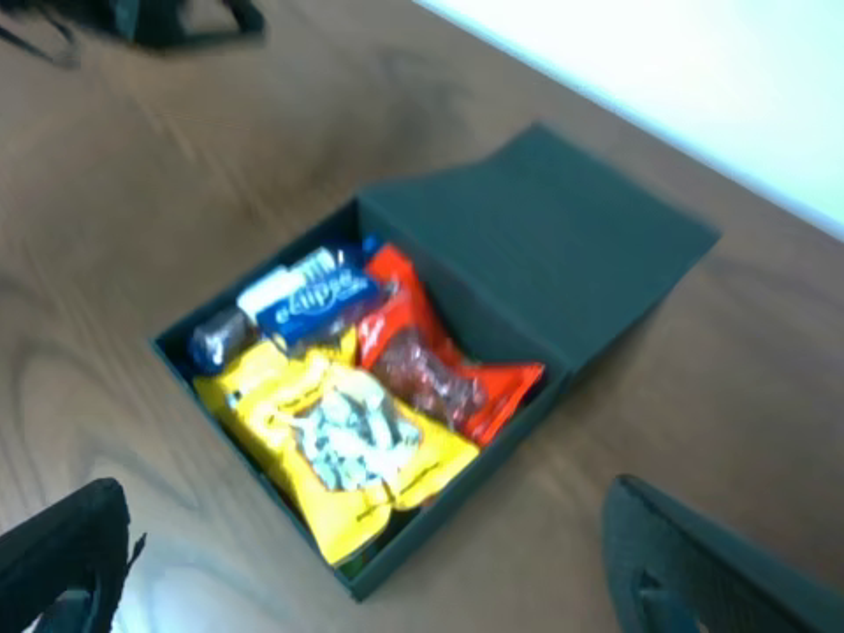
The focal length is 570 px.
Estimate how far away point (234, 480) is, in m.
0.393
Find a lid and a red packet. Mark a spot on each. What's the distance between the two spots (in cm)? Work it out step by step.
Lid: pixel (570, 247), depth ≈ 45.8 cm
Red packet: pixel (470, 394), depth ≈ 34.9 cm
Gap across the image ≈ 14.5 cm
Depth gap = 45.8 - 34.9 = 10.9 cm
Distance = √(gap across the image² + depth gap²) = √(14.5² + 10.9²) = 18.1 cm
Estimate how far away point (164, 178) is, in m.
0.546
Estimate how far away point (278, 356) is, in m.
0.377
